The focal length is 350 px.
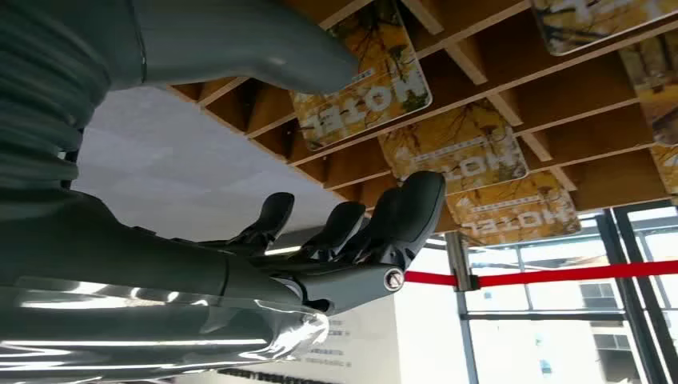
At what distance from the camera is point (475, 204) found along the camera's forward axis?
17.0 centimetres

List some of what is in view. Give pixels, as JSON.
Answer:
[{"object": "cards", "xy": [363, 76]}]

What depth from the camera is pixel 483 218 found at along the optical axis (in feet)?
0.558
